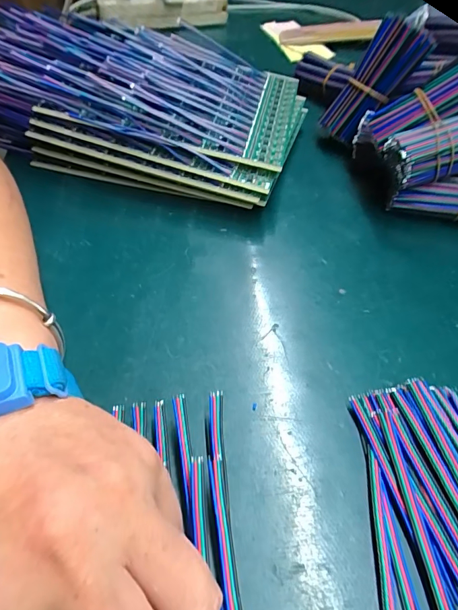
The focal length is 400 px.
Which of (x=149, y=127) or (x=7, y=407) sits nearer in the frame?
(x=7, y=407)

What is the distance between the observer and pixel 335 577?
171mm

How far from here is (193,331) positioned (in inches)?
9.89

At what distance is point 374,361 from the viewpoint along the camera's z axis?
240 millimetres

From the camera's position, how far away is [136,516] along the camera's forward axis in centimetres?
12.1

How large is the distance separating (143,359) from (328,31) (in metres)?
0.651

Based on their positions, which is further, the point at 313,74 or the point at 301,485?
the point at 313,74

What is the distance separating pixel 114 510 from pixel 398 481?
0.140 meters

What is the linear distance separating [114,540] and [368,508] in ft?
0.418

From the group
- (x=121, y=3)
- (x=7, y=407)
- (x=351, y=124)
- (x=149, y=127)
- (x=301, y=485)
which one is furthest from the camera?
(x=121, y=3)

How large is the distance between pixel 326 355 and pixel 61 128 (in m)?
0.264

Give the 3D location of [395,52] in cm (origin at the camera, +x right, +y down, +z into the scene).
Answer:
(14.5, -21.9, 34.6)

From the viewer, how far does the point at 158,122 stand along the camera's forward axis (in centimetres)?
31.1

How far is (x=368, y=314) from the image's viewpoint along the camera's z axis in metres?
0.263

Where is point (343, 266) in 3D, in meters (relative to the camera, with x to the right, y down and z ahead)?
(0.085, -0.029, 0.294)

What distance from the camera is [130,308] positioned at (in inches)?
10.31

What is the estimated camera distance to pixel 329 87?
460mm

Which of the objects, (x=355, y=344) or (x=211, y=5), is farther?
(x=211, y=5)

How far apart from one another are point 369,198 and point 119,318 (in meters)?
0.234

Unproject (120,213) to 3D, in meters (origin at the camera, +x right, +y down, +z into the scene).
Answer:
(-0.089, -0.075, 0.329)

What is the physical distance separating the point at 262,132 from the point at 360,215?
11.0 centimetres

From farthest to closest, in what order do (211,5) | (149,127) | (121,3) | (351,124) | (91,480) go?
(211,5) > (121,3) > (351,124) > (149,127) > (91,480)

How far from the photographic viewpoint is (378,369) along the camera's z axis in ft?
0.778
